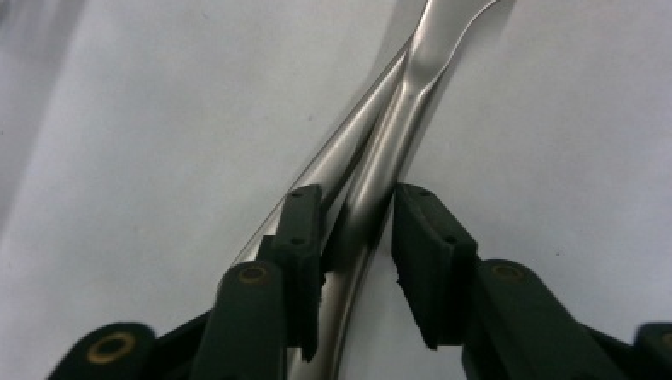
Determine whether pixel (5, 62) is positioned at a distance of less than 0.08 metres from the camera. Nope.
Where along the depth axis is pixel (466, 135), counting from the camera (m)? 0.111 metres.
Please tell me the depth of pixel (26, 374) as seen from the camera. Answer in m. 0.119 metres.
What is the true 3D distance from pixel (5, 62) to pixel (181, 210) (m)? 0.071 metres.
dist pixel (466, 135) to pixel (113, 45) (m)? 0.110 metres.
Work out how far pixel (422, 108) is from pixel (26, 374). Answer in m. 0.153 metres.
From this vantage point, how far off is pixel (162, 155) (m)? 0.113 metres.
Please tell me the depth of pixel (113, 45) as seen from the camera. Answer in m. 0.111 metres.
